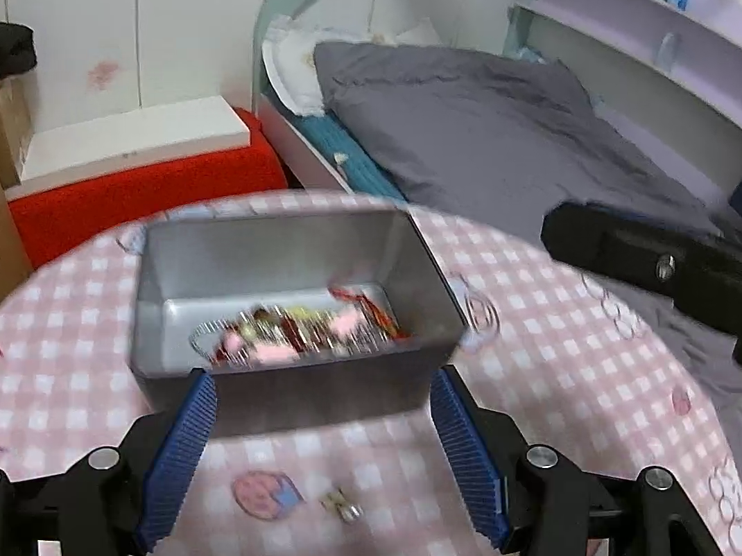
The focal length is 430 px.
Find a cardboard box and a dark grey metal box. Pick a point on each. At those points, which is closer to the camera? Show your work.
Cardboard box: pixel (6, 117), depth ~ 77.1 cm
Dark grey metal box: pixel (202, 271), depth ~ 23.7 cm
Depths: 23.7 < 77.1
Closer: dark grey metal box
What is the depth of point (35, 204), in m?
0.865
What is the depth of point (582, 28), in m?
1.224
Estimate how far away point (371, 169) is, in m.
0.922
